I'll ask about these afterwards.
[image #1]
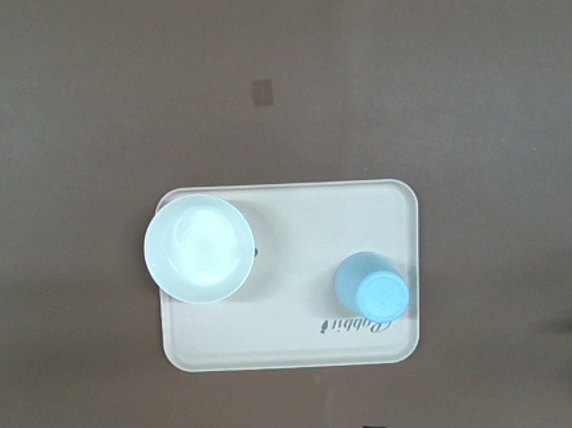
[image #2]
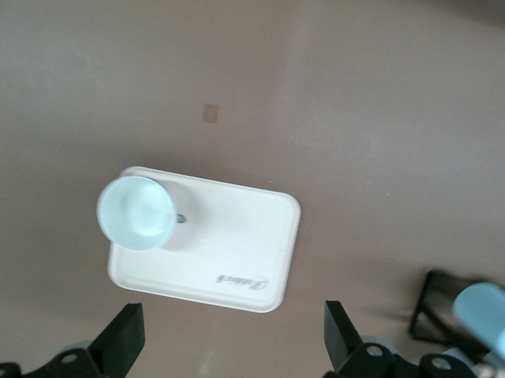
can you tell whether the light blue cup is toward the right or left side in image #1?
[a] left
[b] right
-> b
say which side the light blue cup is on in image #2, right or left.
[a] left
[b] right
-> a
